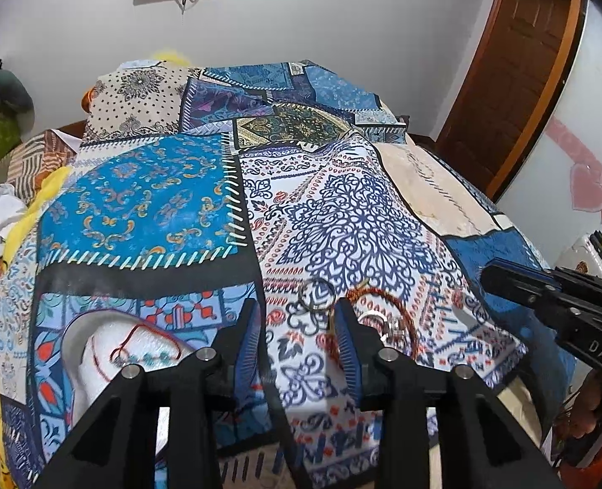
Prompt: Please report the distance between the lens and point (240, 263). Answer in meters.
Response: 0.202 m.

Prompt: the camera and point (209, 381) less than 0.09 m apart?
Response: Yes.

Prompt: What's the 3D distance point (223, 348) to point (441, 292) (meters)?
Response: 0.157 m.

